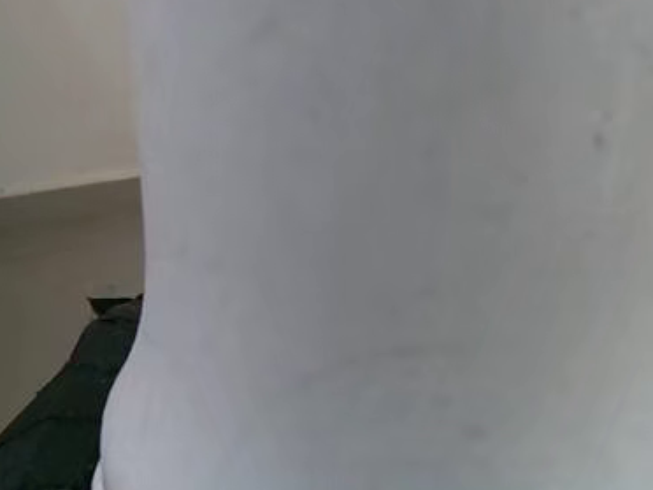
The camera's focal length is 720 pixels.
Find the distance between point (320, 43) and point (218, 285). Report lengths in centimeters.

I get 2.1 centimeters.

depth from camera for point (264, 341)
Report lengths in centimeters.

Somewhere near 5.6 centimeters.

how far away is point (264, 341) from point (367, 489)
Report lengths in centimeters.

1.4 centimeters

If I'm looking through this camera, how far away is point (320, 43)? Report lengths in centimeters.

4.9 centimeters from the camera.

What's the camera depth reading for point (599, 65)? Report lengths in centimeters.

I'd say 5.1 centimeters.

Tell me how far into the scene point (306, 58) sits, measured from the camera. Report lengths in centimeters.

Maybe 4.9 centimeters.

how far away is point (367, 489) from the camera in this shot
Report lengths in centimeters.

Close to 5.5 centimeters.

